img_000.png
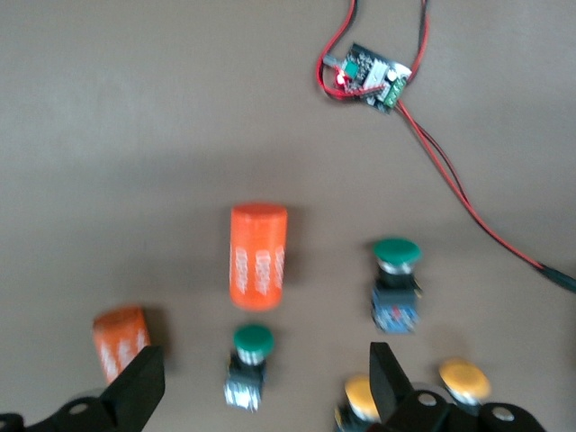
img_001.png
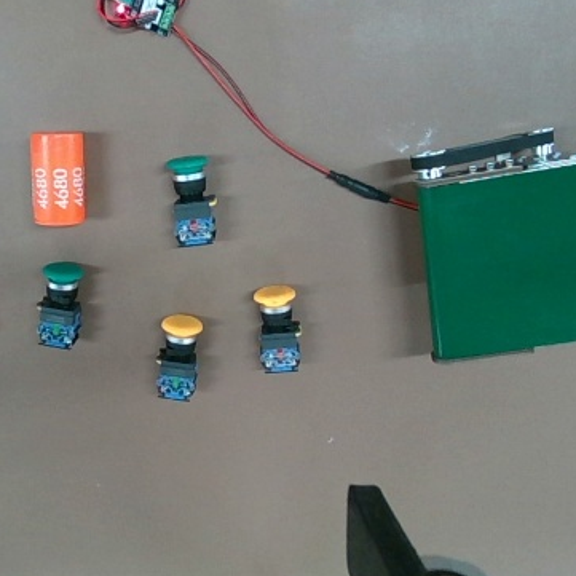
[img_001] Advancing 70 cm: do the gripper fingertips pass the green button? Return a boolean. true
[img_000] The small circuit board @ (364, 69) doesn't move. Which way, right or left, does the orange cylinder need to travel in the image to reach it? right
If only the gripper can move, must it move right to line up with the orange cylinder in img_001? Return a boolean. false
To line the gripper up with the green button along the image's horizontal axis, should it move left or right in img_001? left
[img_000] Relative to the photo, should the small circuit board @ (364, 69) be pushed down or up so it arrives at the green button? down
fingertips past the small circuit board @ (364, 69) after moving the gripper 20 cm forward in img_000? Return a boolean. true
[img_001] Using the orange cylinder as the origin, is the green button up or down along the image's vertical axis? down
